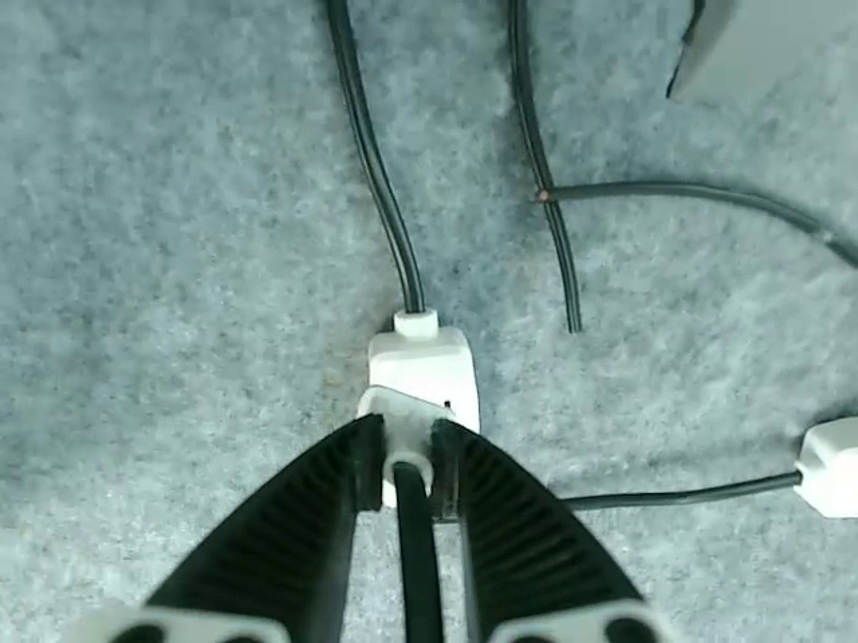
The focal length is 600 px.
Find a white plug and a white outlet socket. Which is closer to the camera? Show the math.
White plug: pixel (404, 419), depth ~ 13.6 cm
White outlet socket: pixel (422, 359), depth ~ 15.9 cm
Depths: 13.6 < 15.9
Closer: white plug
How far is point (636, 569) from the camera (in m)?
0.221
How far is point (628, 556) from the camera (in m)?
0.218
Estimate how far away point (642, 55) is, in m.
0.157
